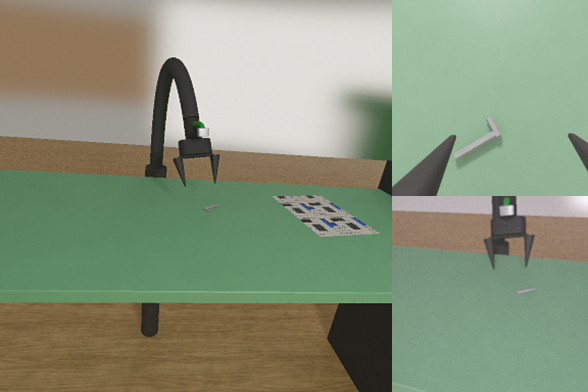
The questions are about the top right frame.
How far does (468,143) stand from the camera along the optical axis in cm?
23.1

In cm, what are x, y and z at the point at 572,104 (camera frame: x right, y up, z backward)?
(10.3, -0.8, -21.9)

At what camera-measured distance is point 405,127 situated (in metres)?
0.248

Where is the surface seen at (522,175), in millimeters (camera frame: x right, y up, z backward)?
(38, -92, -213)

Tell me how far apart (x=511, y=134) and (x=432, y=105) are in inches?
4.47

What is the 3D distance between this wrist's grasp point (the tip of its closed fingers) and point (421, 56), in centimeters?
19.1

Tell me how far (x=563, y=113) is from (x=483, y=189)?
13.4 cm

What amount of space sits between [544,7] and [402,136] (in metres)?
0.263

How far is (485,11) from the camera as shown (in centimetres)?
26.3

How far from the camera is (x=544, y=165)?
21.1 centimetres

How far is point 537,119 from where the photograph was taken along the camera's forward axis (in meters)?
0.222

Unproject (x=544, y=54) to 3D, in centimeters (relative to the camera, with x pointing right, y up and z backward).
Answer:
(7.2, 5.8, -23.6)

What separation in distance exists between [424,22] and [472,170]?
0.222 metres

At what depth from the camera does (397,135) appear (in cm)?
24.8

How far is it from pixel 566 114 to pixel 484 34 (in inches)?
6.08

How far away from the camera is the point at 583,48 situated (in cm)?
22.9

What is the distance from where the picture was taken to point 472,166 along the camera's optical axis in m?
0.225

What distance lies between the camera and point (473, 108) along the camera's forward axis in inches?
9.38

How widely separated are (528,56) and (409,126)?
185 mm
